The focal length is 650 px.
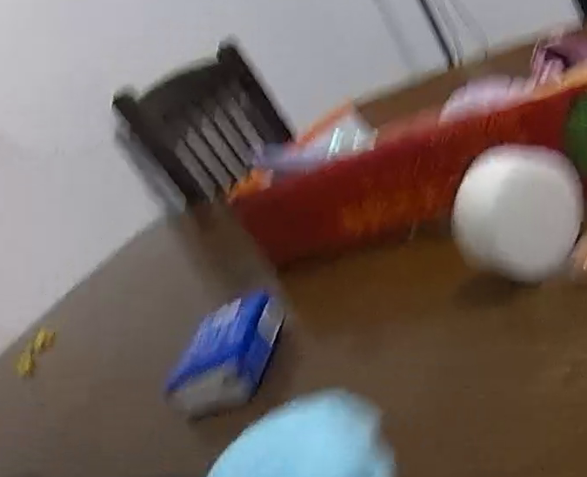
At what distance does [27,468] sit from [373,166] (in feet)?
1.094

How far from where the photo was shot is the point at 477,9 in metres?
1.875

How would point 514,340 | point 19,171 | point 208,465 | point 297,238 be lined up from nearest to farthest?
point 514,340, point 208,465, point 297,238, point 19,171

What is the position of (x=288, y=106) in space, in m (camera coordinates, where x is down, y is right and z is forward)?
(-0.326, -0.016, 1.577)

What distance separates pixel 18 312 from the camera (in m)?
0.934

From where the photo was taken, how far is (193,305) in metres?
0.559

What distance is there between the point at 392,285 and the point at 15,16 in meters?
0.960

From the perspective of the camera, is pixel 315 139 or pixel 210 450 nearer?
pixel 210 450

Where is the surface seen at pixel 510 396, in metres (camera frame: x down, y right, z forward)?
(0.060, 0.085, 0.238)

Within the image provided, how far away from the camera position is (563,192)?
0.302 metres

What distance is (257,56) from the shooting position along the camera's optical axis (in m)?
1.538

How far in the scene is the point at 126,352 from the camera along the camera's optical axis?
1.787ft

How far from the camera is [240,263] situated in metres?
0.602

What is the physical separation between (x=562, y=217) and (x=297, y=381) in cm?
16.2

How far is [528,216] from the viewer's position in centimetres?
29.6

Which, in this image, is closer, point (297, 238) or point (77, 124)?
point (297, 238)

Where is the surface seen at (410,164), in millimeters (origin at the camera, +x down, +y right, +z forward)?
(-49, 74, 412)

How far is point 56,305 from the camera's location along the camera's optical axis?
0.967 meters

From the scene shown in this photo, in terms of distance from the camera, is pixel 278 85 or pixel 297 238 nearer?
pixel 297 238

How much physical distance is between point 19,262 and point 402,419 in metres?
0.845

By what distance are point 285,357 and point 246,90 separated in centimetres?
111.3

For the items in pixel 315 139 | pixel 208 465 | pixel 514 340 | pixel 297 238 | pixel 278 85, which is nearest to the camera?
pixel 514 340
